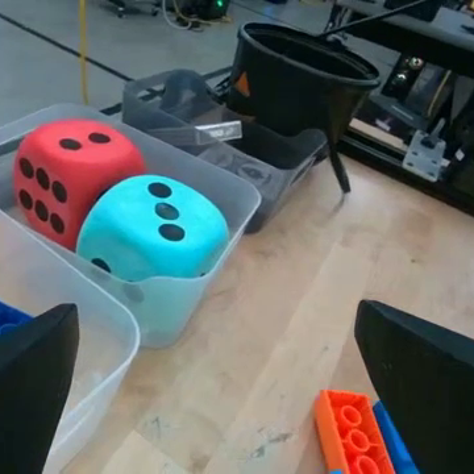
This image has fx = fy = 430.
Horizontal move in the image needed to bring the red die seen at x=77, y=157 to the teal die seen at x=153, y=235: right.
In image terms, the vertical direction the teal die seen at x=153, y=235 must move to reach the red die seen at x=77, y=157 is up.
